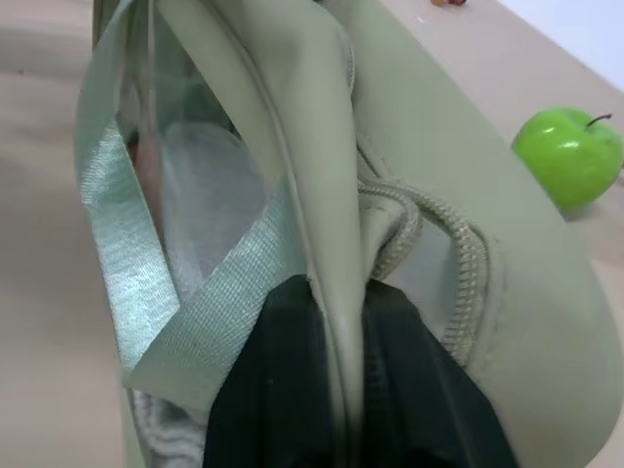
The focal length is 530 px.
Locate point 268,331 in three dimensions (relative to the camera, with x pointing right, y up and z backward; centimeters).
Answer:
(-0.6, -1.3, -7.1)

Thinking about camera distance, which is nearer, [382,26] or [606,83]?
[382,26]

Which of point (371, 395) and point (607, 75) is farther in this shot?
point (607, 75)

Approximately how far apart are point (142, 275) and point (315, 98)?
100mm

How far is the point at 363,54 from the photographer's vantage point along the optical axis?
0.136 m

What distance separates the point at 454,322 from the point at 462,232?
0.016 meters

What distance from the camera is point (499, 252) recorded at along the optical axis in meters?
0.095

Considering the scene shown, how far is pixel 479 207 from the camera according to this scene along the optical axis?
10.3 centimetres

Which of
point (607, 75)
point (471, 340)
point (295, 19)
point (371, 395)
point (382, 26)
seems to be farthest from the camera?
point (607, 75)

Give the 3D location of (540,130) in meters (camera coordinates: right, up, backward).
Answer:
(0.161, 0.073, -0.381)

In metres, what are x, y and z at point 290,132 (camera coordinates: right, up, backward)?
(-0.004, 0.019, -0.099)

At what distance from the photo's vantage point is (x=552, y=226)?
10.4 centimetres

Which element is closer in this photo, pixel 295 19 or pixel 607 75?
pixel 295 19

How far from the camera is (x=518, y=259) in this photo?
0.313 feet

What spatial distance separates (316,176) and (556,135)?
33.6 centimetres

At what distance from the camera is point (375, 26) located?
0.466 feet

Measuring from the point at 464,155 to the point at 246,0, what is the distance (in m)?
0.063

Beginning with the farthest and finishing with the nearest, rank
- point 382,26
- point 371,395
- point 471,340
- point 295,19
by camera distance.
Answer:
1. point 382,26
2. point 295,19
3. point 471,340
4. point 371,395

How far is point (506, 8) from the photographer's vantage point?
76.5 centimetres

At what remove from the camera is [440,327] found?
9.2 cm

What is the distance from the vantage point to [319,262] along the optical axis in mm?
83

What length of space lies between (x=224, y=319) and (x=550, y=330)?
62 millimetres
